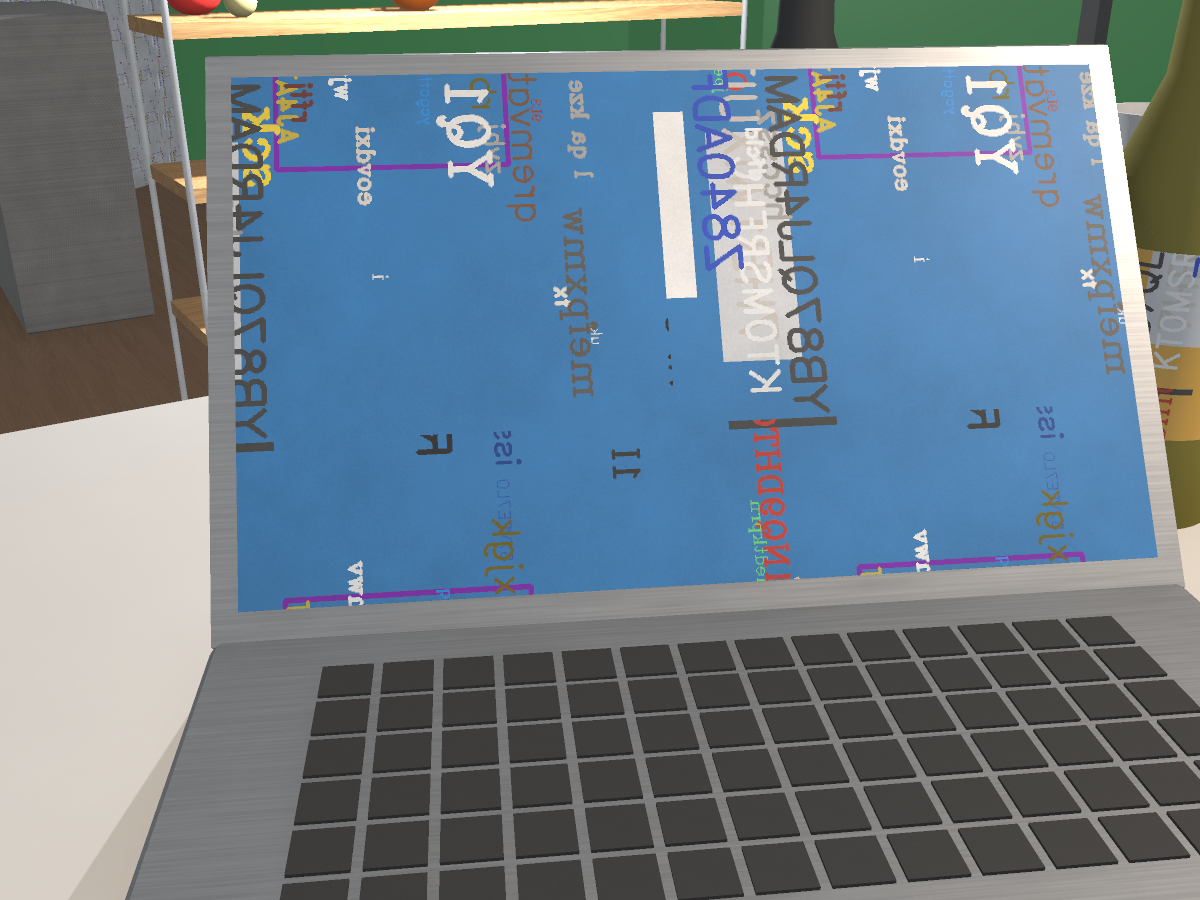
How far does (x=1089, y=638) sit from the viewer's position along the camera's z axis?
0.389 m

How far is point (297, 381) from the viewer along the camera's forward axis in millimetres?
406

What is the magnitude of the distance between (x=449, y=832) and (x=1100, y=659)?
215 mm

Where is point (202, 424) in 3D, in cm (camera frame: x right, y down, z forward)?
(-20.1, -1.3, 60.0)

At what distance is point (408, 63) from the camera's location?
43.0 cm

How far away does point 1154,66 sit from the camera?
12.787ft

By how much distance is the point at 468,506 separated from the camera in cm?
40.5

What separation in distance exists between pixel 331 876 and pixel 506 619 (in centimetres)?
12.3

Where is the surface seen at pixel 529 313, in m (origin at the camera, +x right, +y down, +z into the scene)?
(-0.025, -0.048, 0.418)

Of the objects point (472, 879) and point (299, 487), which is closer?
point (472, 879)

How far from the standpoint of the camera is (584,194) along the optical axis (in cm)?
42.7

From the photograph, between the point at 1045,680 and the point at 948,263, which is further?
the point at 948,263

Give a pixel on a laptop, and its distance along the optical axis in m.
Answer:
(682, 486), 0.412 m

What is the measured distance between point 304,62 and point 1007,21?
4022mm

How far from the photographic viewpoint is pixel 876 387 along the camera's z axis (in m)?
0.425

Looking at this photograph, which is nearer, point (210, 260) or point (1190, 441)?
point (210, 260)

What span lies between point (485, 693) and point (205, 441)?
0.920 ft

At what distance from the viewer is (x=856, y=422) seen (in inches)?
16.62
